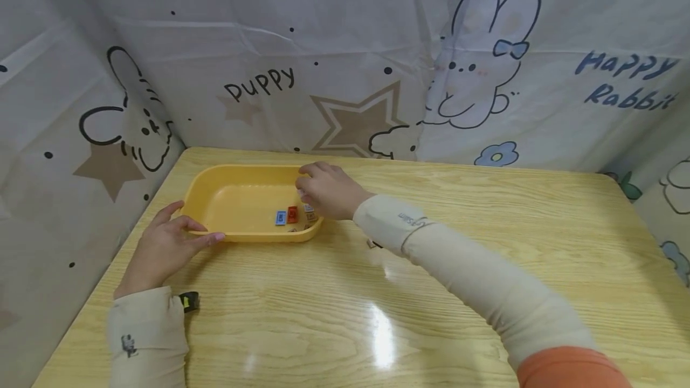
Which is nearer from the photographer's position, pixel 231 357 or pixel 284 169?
pixel 231 357

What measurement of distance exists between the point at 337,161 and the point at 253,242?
0.280m

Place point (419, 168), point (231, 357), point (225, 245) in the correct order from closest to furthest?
point (231, 357) → point (225, 245) → point (419, 168)

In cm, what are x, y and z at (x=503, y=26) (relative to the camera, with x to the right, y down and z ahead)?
(22.8, -28.0, 40.2)

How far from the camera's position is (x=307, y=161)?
640mm

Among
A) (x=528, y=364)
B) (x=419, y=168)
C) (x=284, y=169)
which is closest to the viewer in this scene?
(x=528, y=364)

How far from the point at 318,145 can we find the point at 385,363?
46.8 centimetres

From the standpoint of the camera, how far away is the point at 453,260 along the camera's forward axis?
0.874ft

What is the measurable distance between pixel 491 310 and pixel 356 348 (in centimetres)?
23.6

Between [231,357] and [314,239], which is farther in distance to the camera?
[314,239]

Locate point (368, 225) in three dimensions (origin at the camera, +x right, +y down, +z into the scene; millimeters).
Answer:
(21, 42, 325)

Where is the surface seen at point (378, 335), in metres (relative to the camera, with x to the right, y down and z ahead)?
(0.042, 0.238, 0.408)

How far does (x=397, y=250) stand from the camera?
0.312 metres

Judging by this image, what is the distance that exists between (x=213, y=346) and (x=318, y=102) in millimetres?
472

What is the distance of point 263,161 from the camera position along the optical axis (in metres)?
0.622

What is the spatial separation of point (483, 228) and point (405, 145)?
0.819ft

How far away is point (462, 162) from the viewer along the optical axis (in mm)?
627

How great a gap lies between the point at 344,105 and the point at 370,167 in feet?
0.578

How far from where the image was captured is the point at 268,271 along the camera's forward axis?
458mm

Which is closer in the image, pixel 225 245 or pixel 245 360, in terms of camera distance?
pixel 245 360

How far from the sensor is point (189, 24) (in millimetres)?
412

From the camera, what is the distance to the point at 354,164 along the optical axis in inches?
24.86

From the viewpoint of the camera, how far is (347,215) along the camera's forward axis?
1.202 ft
